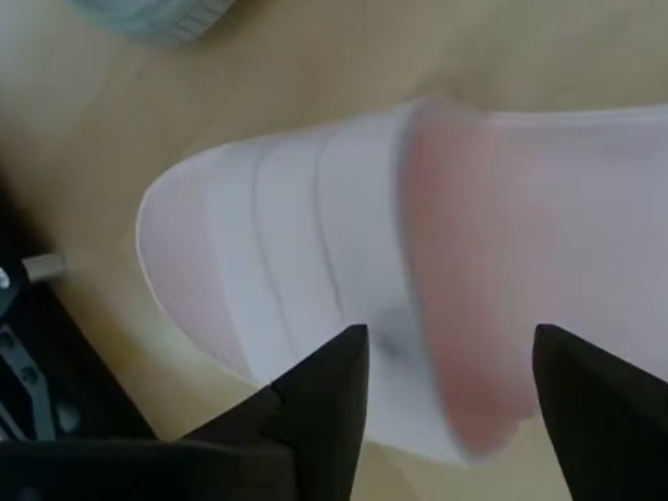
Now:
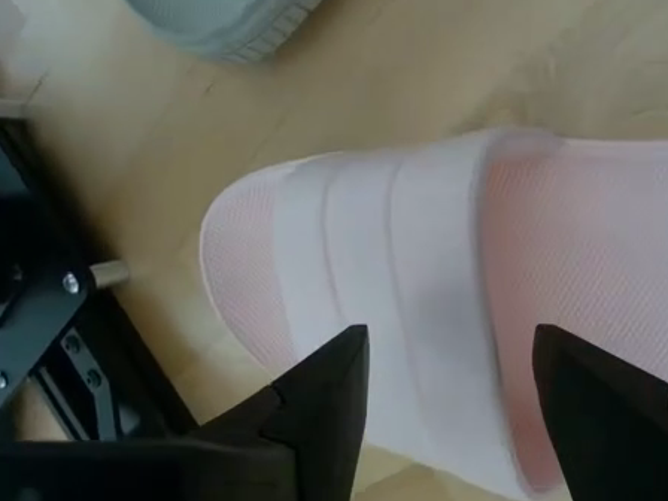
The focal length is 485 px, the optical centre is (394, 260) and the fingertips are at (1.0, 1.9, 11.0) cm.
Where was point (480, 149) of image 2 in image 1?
[401, 121]
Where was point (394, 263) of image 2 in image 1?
[321, 238]
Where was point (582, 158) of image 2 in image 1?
[506, 129]
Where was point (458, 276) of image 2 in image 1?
[384, 249]
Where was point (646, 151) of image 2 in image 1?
[566, 126]
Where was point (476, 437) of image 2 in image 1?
[413, 411]
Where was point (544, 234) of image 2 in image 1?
[474, 210]
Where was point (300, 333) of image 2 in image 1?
[240, 322]
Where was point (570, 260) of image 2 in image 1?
[499, 234]
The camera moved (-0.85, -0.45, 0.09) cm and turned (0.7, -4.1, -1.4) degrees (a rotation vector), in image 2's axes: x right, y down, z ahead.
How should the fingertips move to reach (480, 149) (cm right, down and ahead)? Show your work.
Match in image 1: (401, 121)
Lens distortion: small
With the camera's turn undone = (401, 121) rotated by (-0.7, 4.1, 1.4) degrees = (439, 128)
Parallax in x = 439 - 480 = -41 px
Pixels from centre = 439 - 394 = 45 px
Depth = (focal length * move right - pixels from centre * move ahead) / parallax = (485 * (-0.85) - 45 * 0.09) / (-41) = (-412.25 - 4.05) / (-41) = -416.3 / (-41) = 10.2 cm
Right of the camera = (x - centre x) * depth / focal length = (480 - 394) * 10.2 / 485 = 1.8 cm
Down from the camera = (y - centre y) * depth / focal length = (149 - 260) * 10.2 / 485 = -2.3 cm
From the fingertips = (right, down, depth) - fingertips = (1.8, -2.3, 10.2) - (1.0, 1.9, 11.0) = (0.8, -4.2, -0.8) cm
Would the fingertips close on that exact spot? no
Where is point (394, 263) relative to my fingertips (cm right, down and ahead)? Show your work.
Match in image 1: (321, 238)
Lens distortion: small
With the camera's turn undone = (321, 238) rotated by (-0.7, 4.1, 1.4) degrees = (357, 243)
Parallax in x = 357 - 394 = -37 px
Pixels from centre = 357 - 394 = -37 px
Depth = (focal length * move right - pixels from centre * move ahead) / parallax = (485 * (-0.85) - (-37) * 0.09) / (-37) = (-412.25 - (-3.33)) / (-37) = -408.92 / (-37) = 11.1 cm
Right of the camera = (x - centre x) * depth / focal length = (394 - 394) * 11.1 / 485 = 0.0 cm
Down from the camera = (y - centre y) * depth / focal length = (263 - 260) * 11.1 / 485 = 0.1 cm
From the fingertips = (right, down, depth) - fingertips = (0.0, 0.1, 11.1) - (1.0, 1.9, 11.0) = (-1.0, -1.8, 0.1) cm
Would the fingertips close on that exact spot? maybe
